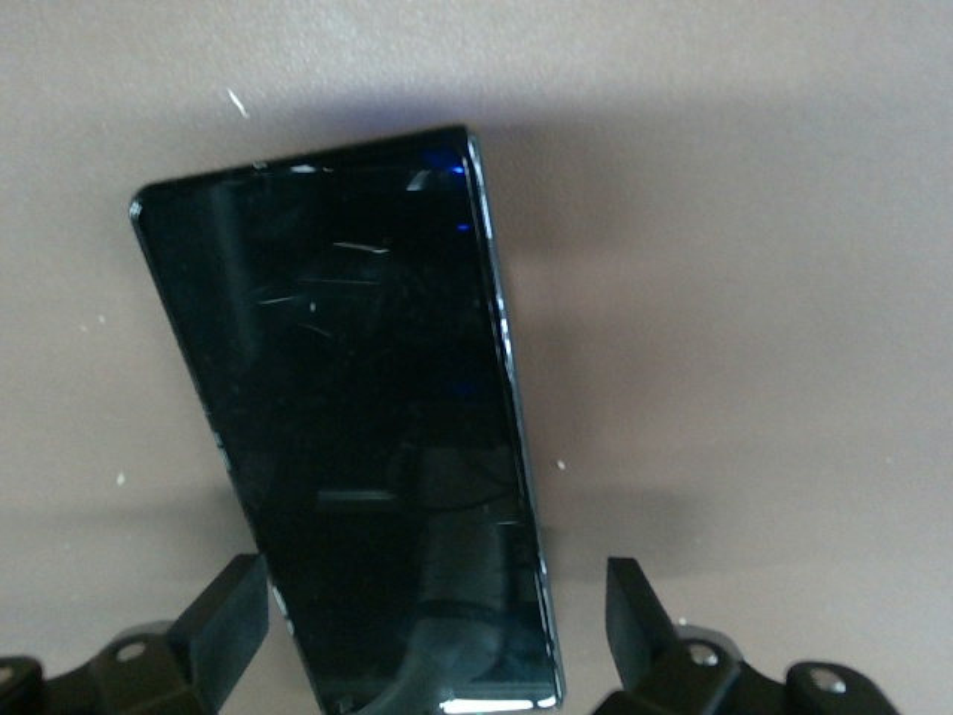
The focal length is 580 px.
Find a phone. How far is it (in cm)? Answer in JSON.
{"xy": [329, 279], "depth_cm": 11.5}
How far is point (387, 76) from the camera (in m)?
0.115
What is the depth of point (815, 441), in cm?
15.1
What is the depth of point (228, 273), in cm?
11.5
